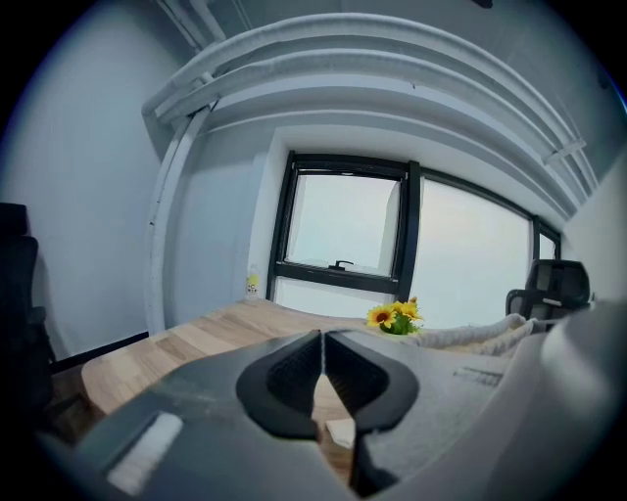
For this image, determine the depth of point x=339, y=288. Give it in mm. Number only. 1009
Would you say point x=267, y=183 or point x=323, y=155 is farther from the camera? point x=323, y=155
Tell me the distance between the camera and point x=365, y=174. Give it in mm. Number only. 946
how far apart point x=339, y=288 and point x=211, y=162
Give it in mm. Number only. 1320
distance from camera to point x=211, y=162? Give it in mm. Number only. 849
I'm checking: point x=220, y=190 further than 2000 millimetres from the camera? (yes/no) no
